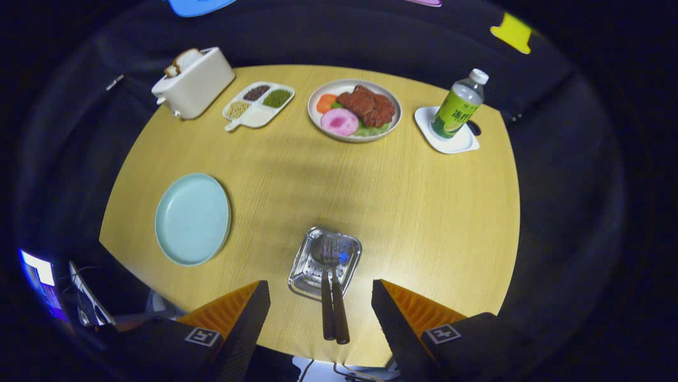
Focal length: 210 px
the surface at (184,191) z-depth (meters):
0.37
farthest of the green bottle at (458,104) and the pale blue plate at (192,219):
pale blue plate
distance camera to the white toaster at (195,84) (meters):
0.39
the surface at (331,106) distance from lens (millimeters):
443
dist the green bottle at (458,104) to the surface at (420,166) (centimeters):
16
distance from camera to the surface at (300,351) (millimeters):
254
